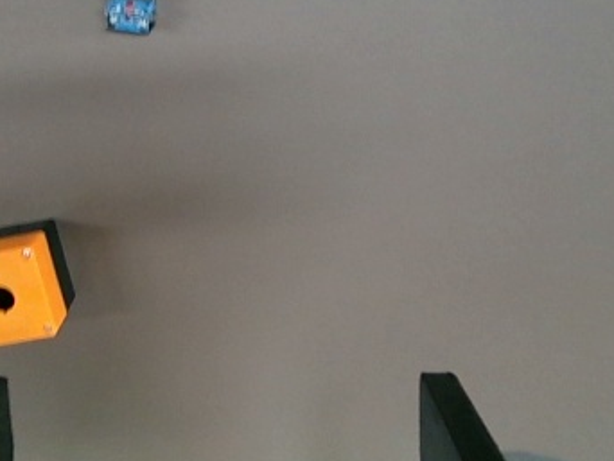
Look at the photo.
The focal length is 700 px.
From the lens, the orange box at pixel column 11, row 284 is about 21.3 inches away.
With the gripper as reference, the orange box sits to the left.
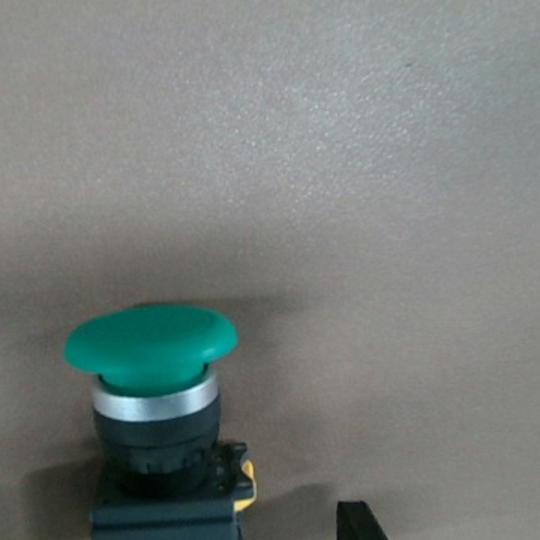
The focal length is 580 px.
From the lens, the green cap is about 5.0 inches away.
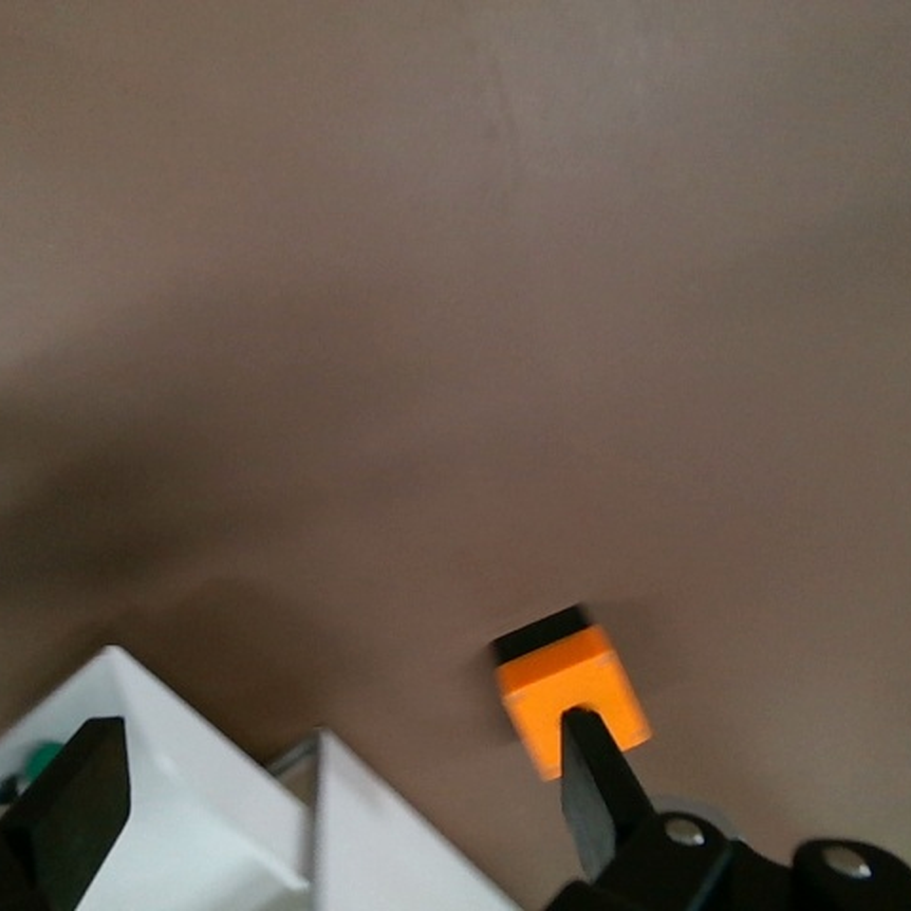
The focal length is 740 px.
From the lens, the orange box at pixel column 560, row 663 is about 18.6 inches away.
